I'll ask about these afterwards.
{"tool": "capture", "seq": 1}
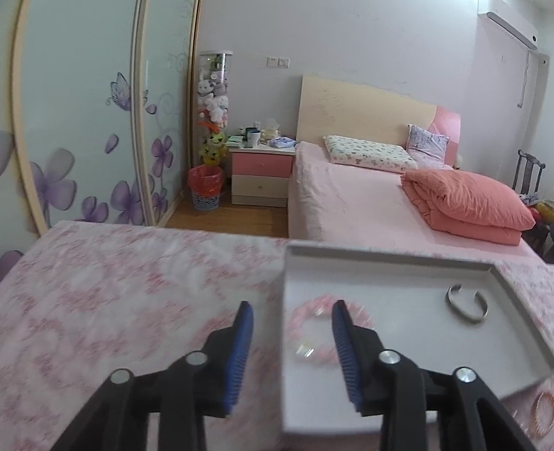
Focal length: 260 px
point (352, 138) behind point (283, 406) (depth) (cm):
183.0
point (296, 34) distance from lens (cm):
163.7
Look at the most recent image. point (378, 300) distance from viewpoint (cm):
27.3
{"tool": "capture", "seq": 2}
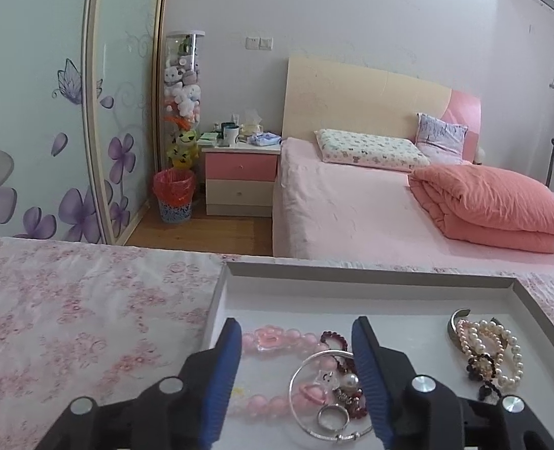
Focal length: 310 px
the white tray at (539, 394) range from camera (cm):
17.0
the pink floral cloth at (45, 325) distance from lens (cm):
21.5
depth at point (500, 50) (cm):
169.9
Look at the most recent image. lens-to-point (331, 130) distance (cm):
191.5
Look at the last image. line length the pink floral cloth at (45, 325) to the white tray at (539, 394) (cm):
45.2
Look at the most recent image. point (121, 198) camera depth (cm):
157.6
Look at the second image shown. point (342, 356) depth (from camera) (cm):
21.1
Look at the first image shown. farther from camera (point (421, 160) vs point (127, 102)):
point (421, 160)
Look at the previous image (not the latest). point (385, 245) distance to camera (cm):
92.6
